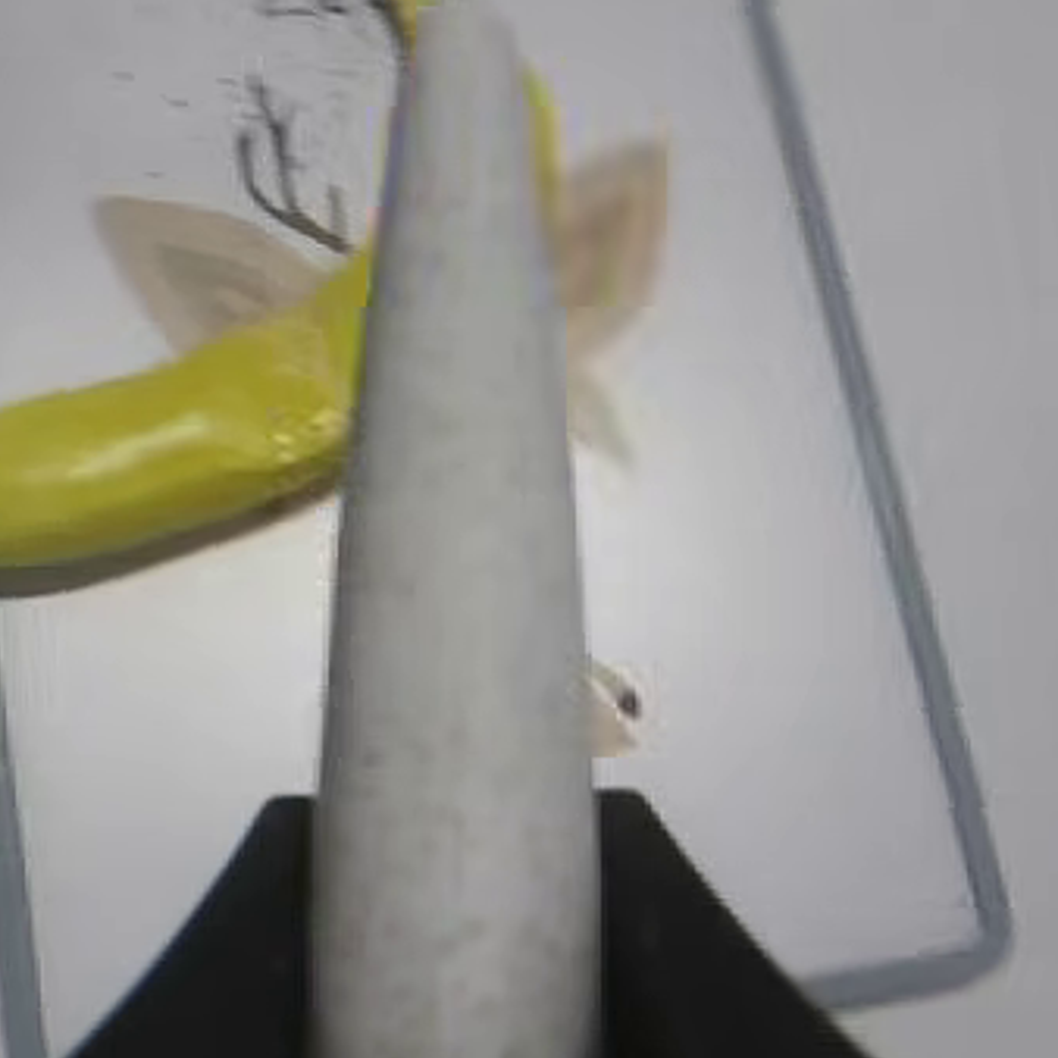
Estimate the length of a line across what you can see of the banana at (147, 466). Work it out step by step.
Physical size ≈ 3.4 cm
Edge pixels: (110, 381), (177, 533)
Size in the image = √((177 − 110)² + (533 − 381)²) = 166 px
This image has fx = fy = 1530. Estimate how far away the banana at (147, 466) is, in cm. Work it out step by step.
Distance from the camera = focal length × physical size / size in the image = 1530 × 3.4 / 166 = 31.3 cm
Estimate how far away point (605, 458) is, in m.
0.354
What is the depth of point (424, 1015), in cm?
9.1
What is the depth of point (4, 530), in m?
0.305
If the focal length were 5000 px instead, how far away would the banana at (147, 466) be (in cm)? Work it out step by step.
Distance from the camera = focal length × physical size / size in the image = 5000 × 3.4 / 166 = 102.4 cm
